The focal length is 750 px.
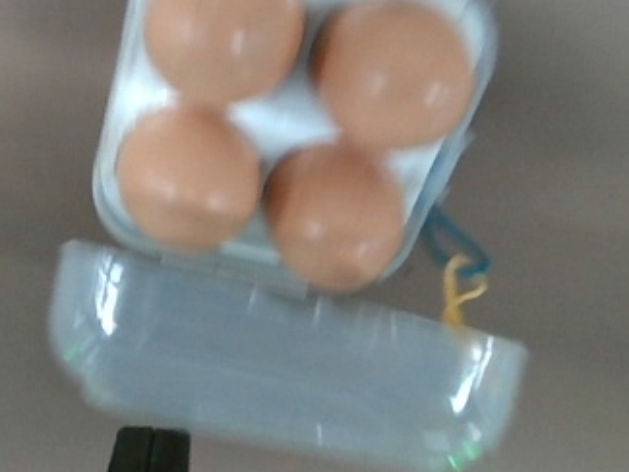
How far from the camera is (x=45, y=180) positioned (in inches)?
10.05

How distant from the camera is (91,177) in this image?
258 mm

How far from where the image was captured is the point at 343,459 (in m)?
0.344

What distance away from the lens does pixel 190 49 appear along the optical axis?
7.94 inches

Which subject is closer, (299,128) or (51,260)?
(299,128)

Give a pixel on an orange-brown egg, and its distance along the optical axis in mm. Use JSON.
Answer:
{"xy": [225, 26], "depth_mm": 202}

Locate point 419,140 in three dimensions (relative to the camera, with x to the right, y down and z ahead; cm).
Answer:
(3.1, -2.9, 23.2)

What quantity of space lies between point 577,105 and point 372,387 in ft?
0.414

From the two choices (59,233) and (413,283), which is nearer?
(59,233)

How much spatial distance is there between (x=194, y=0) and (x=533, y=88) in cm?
12.4

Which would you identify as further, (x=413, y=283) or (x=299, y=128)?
(x=413, y=283)

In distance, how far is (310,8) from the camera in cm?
22.8

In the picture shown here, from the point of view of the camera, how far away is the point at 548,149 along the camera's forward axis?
0.905 ft

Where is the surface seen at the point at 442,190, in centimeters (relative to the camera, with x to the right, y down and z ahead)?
(4.4, -1.7, 27.6)

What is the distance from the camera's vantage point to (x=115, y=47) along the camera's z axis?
235 mm

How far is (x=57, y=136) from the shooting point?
24.8cm

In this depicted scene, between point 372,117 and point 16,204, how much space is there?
0.428 feet

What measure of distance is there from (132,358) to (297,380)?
0.062m

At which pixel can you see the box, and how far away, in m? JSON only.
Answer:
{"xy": [136, 55], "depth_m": 0.219}
